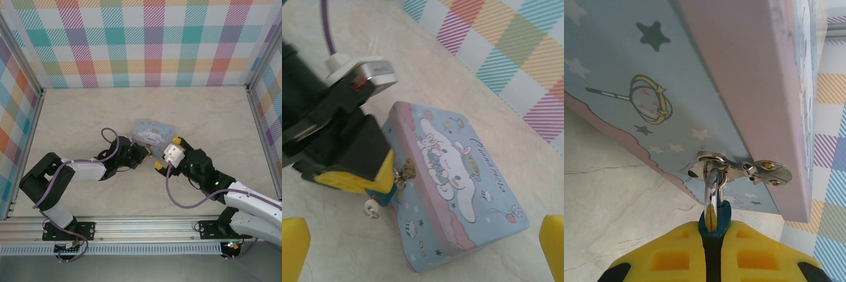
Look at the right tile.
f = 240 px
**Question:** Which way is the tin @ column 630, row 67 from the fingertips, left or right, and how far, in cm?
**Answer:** 2.0 left

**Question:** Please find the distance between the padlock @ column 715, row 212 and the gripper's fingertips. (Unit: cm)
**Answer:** 1.8

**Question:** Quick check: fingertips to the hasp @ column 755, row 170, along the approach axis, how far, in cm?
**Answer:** 0.7

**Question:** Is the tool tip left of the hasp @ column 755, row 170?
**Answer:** yes

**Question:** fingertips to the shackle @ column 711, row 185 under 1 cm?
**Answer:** no

